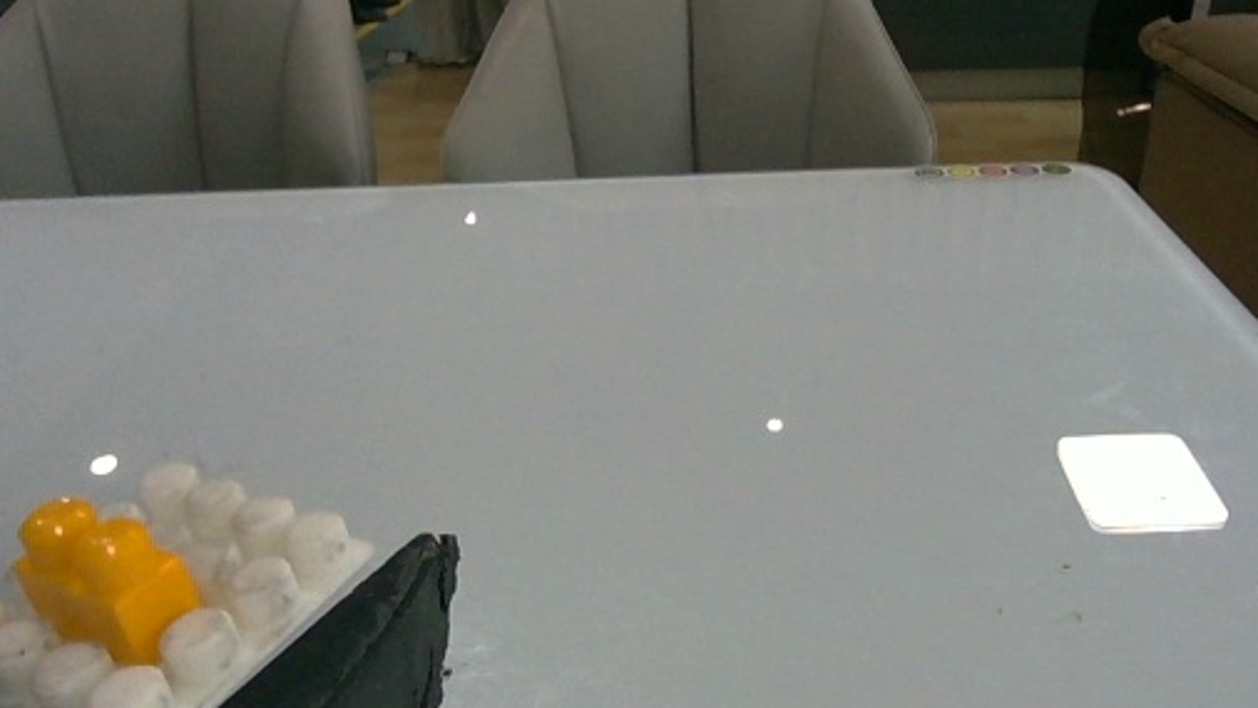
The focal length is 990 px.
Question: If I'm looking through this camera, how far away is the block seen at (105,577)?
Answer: 38.1 cm

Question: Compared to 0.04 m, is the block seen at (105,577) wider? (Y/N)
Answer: Y

